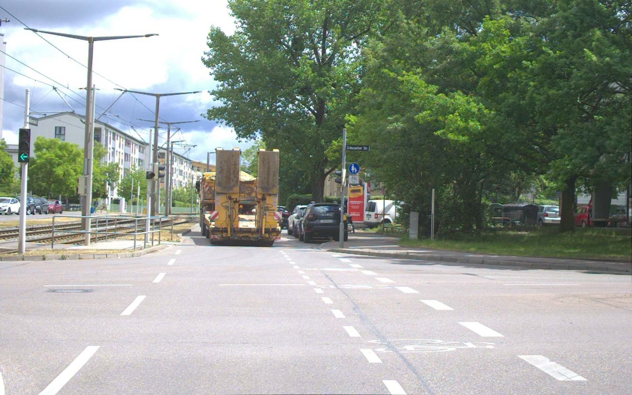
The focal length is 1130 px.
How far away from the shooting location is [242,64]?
7863 centimetres

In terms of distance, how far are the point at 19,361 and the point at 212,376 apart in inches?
76.3

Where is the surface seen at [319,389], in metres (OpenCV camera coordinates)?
(0.05, 1.54, 8.94)

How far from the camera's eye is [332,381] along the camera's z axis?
929 centimetres

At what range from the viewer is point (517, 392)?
8777mm

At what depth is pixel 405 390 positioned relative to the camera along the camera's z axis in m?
8.96

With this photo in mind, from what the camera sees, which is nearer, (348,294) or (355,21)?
(348,294)

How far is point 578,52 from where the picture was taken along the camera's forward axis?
121 feet

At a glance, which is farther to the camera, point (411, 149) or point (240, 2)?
point (240, 2)

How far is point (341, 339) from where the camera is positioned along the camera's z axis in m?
12.1

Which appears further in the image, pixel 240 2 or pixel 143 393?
pixel 240 2

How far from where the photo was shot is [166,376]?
9.33 meters

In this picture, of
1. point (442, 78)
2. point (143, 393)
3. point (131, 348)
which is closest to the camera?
point (143, 393)

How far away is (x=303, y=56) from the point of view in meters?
79.9

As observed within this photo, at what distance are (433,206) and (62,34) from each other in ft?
76.6

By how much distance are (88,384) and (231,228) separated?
31.0 m

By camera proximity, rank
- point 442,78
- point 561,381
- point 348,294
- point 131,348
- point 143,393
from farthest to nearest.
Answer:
1. point 442,78
2. point 348,294
3. point 131,348
4. point 561,381
5. point 143,393

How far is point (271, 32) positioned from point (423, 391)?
225 feet

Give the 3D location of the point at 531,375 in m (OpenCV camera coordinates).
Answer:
(1.90, 1.57, 9.83)

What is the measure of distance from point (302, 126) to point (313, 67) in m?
4.30

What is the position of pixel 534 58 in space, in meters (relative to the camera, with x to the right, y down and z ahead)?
(7.60, -4.64, 38.96)

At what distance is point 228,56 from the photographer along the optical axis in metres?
79.8

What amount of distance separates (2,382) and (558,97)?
93.3 ft
